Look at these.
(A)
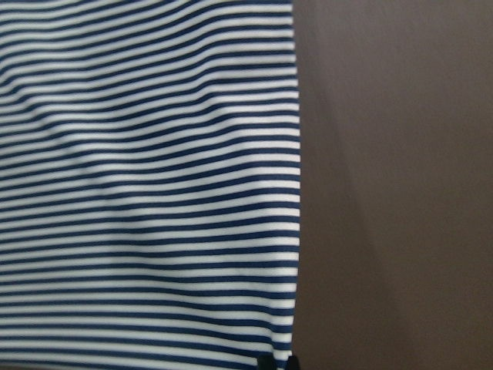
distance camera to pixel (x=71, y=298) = 20cm
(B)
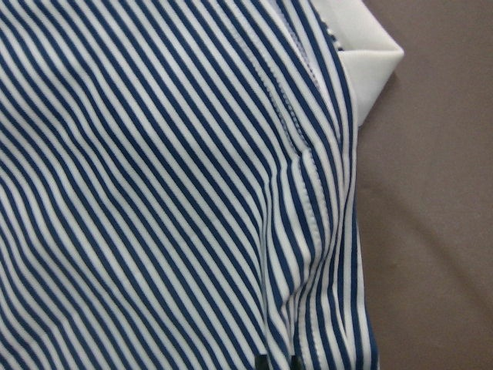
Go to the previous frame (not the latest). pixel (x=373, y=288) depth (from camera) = 19cm
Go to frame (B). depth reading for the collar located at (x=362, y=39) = 15cm
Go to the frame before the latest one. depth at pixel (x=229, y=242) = 19cm
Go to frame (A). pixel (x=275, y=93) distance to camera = 20cm
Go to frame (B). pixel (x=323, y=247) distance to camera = 14cm
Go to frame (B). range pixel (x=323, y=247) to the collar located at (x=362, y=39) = 9cm
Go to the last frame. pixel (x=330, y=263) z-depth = 15cm
